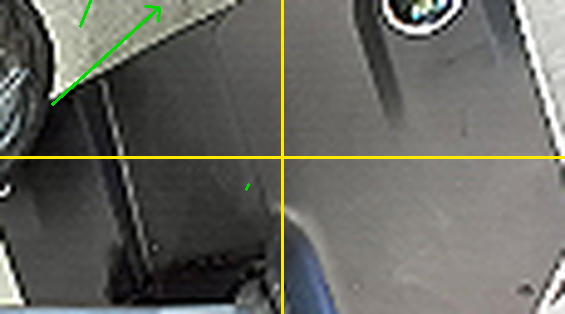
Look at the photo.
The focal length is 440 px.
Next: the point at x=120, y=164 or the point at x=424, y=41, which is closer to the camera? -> point at x=424, y=41
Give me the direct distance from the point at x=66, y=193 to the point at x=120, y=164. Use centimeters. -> 8
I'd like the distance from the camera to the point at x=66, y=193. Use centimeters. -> 51
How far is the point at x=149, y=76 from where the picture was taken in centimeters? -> 49
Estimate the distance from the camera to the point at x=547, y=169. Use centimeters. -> 32
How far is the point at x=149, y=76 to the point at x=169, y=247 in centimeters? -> 20
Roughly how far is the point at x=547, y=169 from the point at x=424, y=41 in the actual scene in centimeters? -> 12
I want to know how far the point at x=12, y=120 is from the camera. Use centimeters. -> 33
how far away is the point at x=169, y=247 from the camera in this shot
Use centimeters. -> 50
